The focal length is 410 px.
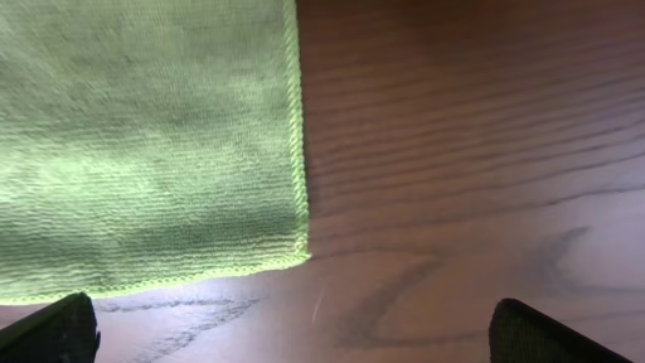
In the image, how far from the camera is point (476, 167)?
7.24 inches

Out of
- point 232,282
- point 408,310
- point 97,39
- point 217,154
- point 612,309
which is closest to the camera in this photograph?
point 97,39

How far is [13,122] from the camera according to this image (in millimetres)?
132

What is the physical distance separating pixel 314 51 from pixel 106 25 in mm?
73

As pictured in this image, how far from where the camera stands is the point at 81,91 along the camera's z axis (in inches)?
5.33

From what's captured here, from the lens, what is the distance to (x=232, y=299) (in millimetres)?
177

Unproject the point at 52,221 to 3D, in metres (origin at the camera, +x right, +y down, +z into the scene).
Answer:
(-0.103, 0.015, 0.146)

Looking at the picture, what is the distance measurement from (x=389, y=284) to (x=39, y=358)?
0.489 ft

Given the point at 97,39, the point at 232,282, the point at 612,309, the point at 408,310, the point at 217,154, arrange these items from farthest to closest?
the point at 612,309
the point at 408,310
the point at 232,282
the point at 217,154
the point at 97,39

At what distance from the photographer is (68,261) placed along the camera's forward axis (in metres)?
0.14

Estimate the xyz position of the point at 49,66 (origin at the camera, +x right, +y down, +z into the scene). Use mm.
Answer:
(-93, -39, 131)

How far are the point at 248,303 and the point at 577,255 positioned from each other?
0.17m

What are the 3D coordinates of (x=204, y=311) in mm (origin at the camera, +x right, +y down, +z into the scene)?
(-52, 57, 176)

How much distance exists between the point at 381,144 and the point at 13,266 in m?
0.15

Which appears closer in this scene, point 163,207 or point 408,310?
point 163,207

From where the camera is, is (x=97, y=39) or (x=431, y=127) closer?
(x=97, y=39)

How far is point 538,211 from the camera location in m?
0.20

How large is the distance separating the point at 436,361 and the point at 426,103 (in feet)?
0.44

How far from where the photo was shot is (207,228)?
15.7cm

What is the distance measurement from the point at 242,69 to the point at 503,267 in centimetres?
15.5

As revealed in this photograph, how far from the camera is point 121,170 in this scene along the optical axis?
0.479 feet

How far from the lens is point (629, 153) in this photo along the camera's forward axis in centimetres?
20.0

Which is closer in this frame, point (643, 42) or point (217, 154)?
point (217, 154)
